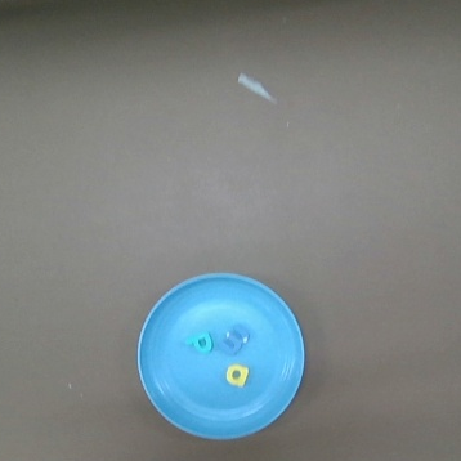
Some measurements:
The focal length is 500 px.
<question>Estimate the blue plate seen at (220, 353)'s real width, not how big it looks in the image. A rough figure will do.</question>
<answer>8 inches</answer>
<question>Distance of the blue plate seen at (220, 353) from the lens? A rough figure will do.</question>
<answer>24 inches</answer>
